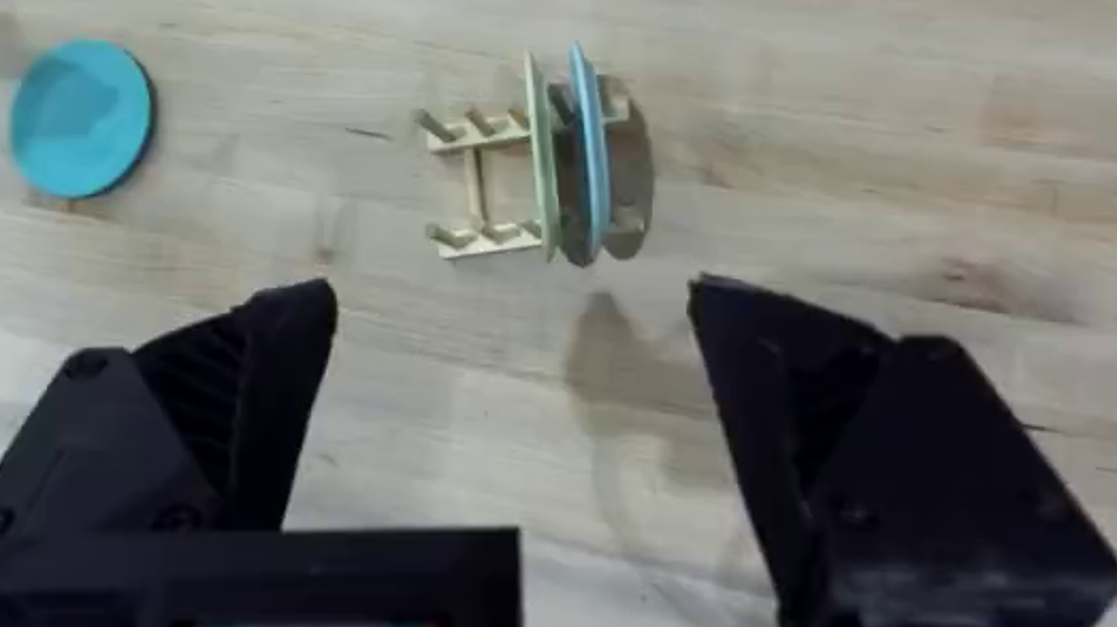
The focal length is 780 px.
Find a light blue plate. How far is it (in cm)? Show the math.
Location: (84, 101)
Edges: (82, 41), (82, 197)
Span in the image = 197 - 41 = 156 px
Real span ≈ 11.5 cm
Depth = focal length * real span / span in the image = 780 * 11.5 / 156 = 57.5 cm
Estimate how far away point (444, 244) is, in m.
0.492
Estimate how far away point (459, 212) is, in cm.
49.6
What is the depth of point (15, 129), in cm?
56.8
